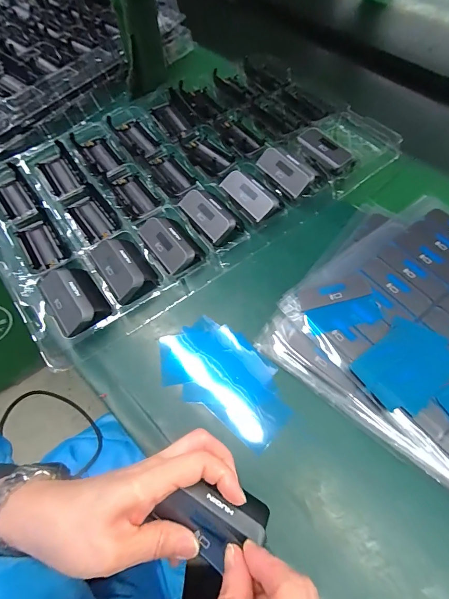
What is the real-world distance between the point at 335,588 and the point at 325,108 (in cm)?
54.8

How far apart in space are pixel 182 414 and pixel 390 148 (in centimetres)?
43.3

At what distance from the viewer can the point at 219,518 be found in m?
0.22

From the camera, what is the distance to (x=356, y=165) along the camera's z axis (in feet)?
1.35

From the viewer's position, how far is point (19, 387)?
1.09 metres

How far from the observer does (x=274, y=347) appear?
31.9cm

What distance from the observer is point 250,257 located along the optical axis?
38.1 centimetres

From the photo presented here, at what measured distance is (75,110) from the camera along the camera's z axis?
0.50 meters

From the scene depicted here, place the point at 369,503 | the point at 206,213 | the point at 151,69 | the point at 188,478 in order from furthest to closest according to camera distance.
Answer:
the point at 151,69 → the point at 206,213 → the point at 369,503 → the point at 188,478

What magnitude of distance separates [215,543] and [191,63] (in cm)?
65.8

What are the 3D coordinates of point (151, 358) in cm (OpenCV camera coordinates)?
(-7.2, 5.9, 33.3)

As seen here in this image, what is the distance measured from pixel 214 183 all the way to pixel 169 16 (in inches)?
13.72

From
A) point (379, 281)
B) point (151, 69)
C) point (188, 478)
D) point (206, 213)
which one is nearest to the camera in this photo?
point (188, 478)

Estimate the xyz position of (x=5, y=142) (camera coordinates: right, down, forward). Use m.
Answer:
(-0.291, -0.209, 0.451)

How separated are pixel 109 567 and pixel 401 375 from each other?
0.26 metres

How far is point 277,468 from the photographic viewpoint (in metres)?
0.29

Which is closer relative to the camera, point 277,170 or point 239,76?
point 277,170

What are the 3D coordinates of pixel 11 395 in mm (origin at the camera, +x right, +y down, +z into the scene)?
(-685, 311, 1087)

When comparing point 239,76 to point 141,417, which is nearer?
point 141,417

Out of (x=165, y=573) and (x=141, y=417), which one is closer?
(x=141, y=417)

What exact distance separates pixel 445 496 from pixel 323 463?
0.10 metres

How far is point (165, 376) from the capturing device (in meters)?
0.32

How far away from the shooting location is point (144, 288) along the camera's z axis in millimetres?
342
